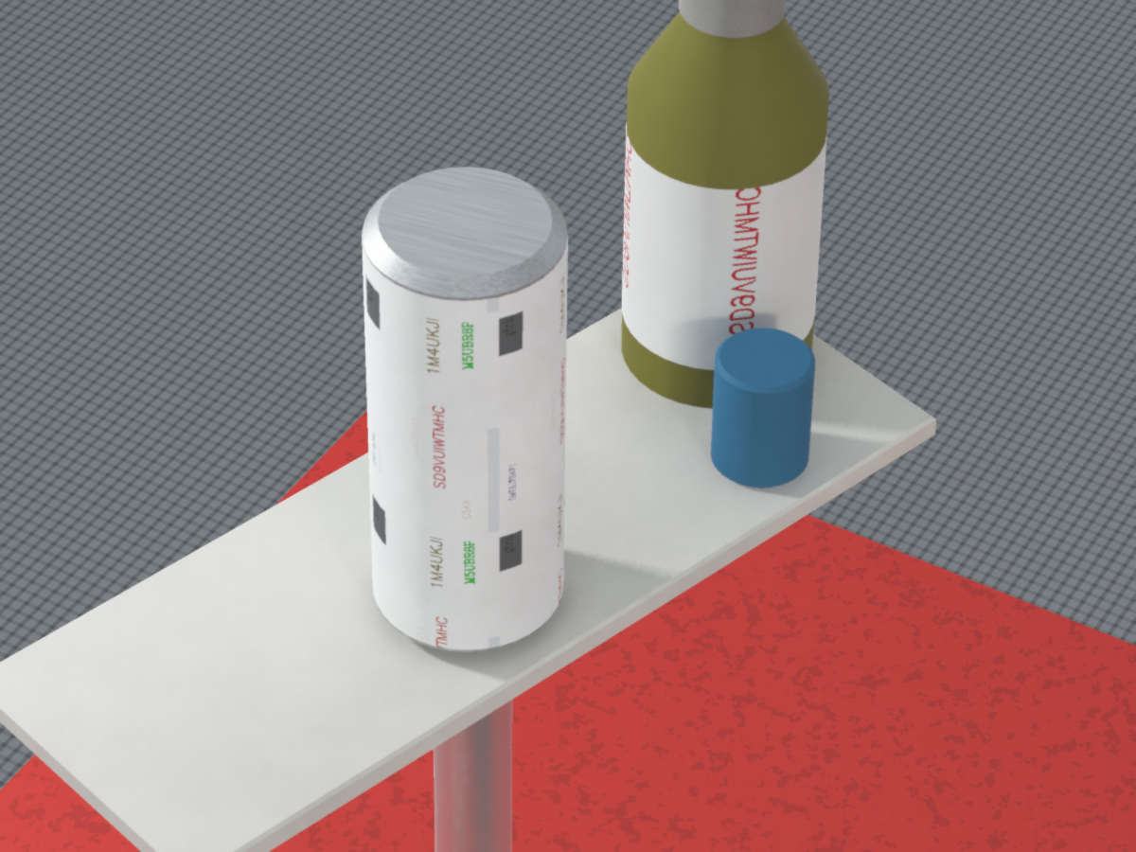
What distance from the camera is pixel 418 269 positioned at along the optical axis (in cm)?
100.3

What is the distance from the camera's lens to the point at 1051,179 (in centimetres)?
280.3

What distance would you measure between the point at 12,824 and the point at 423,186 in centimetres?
45.0

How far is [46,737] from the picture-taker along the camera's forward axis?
1063 millimetres

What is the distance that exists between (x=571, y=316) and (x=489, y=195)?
5.441ft

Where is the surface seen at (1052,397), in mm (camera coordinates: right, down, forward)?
(322, -19, 2626)

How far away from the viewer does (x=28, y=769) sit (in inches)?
55.76

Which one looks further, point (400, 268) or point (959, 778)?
point (959, 778)

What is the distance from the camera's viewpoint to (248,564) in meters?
1.115

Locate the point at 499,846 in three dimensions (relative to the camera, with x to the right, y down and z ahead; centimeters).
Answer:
(-2.1, 12.7, 119.4)

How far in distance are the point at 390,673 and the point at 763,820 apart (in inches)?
13.67

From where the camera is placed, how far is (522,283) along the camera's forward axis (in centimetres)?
100.4

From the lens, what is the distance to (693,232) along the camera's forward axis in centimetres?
112.5

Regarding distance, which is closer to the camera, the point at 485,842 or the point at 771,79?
the point at 771,79

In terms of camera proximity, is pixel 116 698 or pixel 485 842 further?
pixel 485 842

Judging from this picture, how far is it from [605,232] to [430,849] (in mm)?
1394

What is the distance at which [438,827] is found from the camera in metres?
1.193

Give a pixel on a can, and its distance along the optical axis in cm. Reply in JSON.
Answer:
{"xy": [466, 406], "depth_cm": 102.4}
